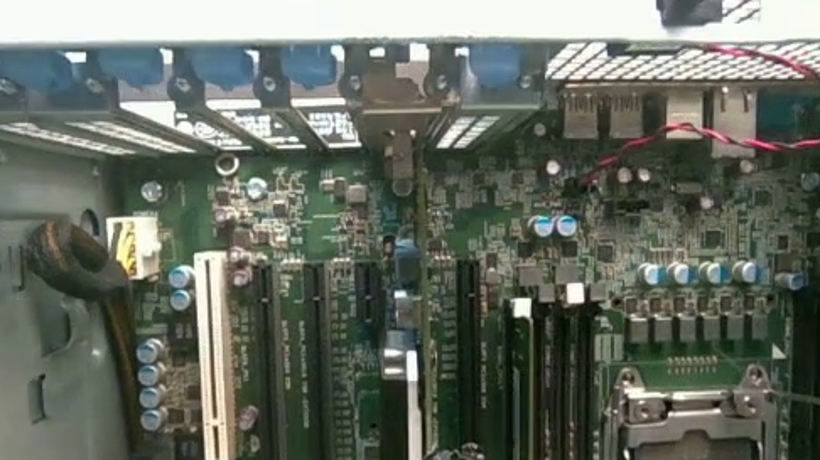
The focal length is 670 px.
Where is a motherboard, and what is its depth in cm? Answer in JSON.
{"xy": [555, 322], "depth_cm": 27.2}
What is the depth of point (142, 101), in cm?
15.9
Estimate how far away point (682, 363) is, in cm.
28.1
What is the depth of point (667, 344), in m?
0.280
